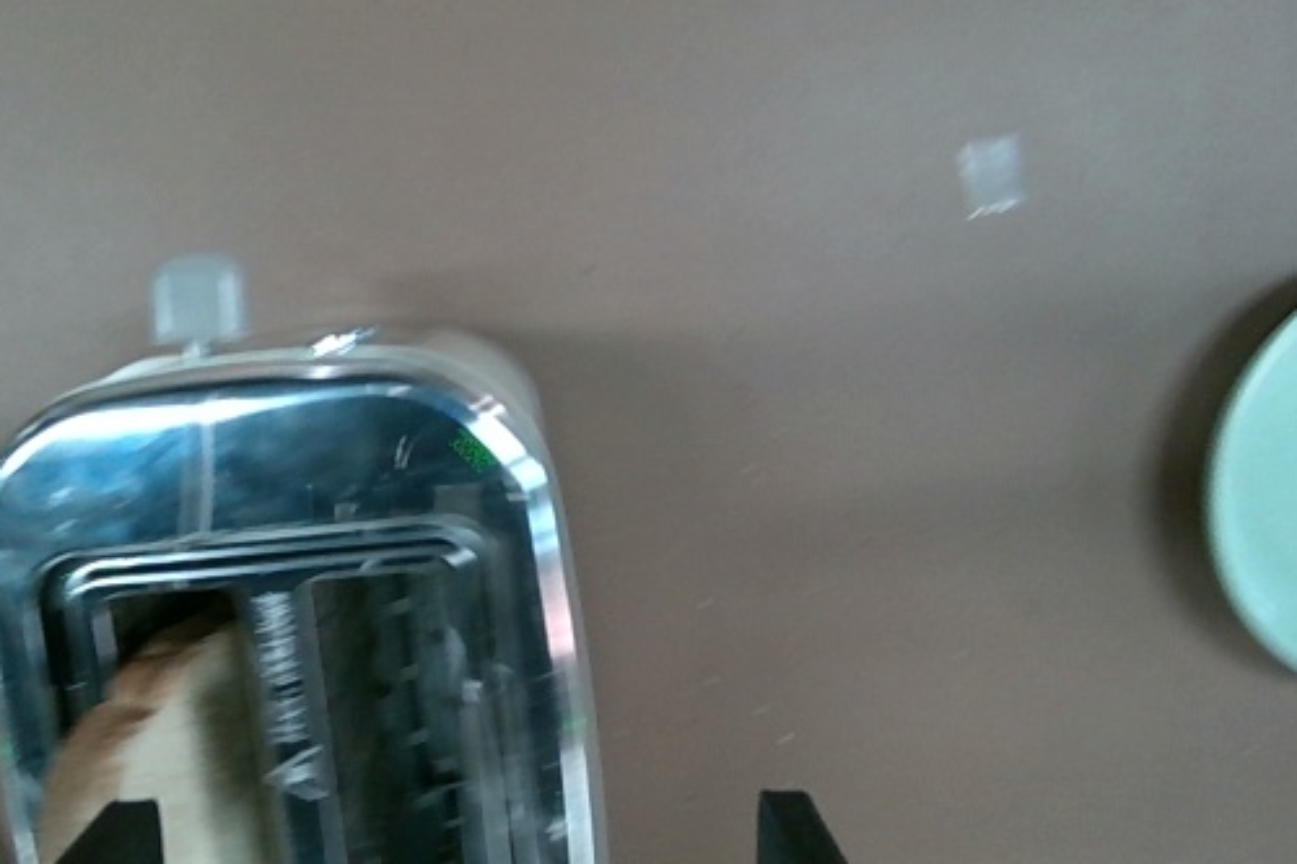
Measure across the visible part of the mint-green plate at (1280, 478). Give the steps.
Actual span ≈ 14.5 cm
Edges: (1278, 328), (1278, 657)
Span in the image = 657 - 328 = 329 px
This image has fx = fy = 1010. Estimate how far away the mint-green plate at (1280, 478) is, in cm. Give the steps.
Depth = focal length × actual span / span in the image = 1010 × 14.5 / 329 = 44.5 cm
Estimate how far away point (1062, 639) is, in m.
0.459
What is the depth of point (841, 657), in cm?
45.7
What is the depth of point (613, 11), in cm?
41.3
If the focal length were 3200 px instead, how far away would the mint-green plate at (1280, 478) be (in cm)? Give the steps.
Depth = focal length × actual span / span in the image = 3200 × 14.5 / 329 = 141.0 cm
